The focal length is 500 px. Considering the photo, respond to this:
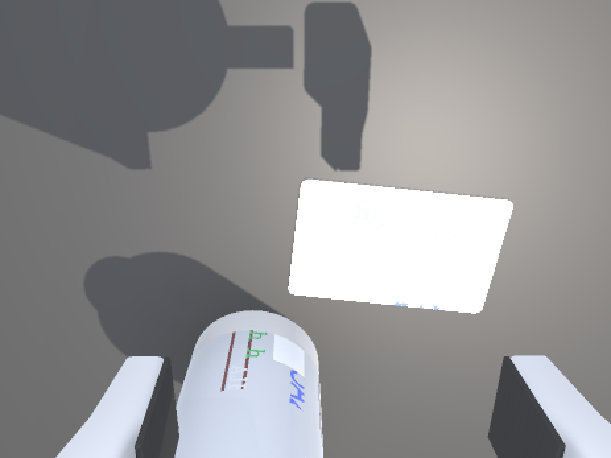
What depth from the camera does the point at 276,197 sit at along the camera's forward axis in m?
0.20

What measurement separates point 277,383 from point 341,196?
77 mm

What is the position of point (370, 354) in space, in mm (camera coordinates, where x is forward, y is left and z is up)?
(238, -30, -58)

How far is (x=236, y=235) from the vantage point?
0.695ft

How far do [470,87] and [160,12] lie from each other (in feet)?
0.38

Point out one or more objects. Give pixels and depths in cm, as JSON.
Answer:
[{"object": "card", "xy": [396, 246], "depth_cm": 21.4}]

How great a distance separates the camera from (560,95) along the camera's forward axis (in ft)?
0.62

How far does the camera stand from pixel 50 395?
0.811 ft

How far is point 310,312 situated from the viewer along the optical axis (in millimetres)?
228

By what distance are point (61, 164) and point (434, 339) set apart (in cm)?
17.9

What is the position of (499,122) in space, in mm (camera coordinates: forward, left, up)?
(193, -73, 41)

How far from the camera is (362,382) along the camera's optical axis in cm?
24.4

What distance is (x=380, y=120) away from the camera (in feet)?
0.63

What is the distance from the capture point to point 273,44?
0.18 metres

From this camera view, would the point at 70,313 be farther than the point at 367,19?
Yes

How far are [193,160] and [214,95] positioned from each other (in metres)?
0.03
